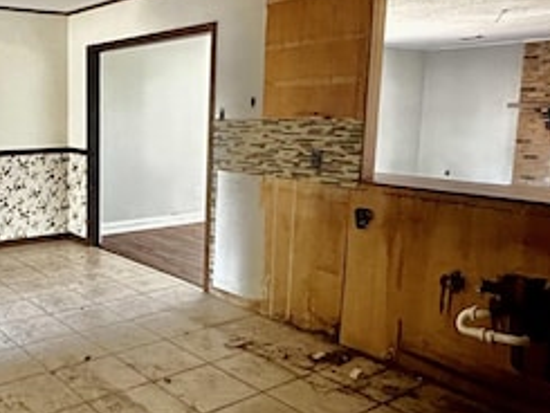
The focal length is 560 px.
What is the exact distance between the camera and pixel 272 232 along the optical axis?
3.72m

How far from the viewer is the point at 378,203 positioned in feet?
10.6

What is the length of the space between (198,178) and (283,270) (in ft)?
11.1

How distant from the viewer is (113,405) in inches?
97.8

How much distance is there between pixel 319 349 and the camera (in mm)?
3390

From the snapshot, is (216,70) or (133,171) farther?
(133,171)

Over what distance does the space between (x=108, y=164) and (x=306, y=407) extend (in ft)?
12.7

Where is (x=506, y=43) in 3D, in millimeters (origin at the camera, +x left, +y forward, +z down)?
(-2906, 8606, -2200)

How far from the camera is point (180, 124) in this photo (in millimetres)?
6536

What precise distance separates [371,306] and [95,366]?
1.53m

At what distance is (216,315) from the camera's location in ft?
12.3

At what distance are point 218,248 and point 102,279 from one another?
3.36ft

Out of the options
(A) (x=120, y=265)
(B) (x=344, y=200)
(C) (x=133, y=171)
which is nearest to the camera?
(B) (x=344, y=200)

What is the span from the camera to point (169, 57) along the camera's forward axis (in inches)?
248

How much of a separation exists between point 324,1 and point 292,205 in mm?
1195

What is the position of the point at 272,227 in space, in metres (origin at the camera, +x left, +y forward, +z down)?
(0.05, 3.71, 0.13)

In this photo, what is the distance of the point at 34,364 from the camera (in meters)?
2.76

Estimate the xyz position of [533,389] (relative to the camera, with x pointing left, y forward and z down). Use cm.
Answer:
(-104, 284, 79)

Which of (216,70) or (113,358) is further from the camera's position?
(216,70)

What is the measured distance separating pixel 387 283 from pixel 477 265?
1.54 ft

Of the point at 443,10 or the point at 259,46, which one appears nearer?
the point at 259,46

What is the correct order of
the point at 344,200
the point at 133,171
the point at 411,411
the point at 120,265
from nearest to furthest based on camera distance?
the point at 411,411 → the point at 344,200 → the point at 120,265 → the point at 133,171

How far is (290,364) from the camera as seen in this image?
3.15 metres
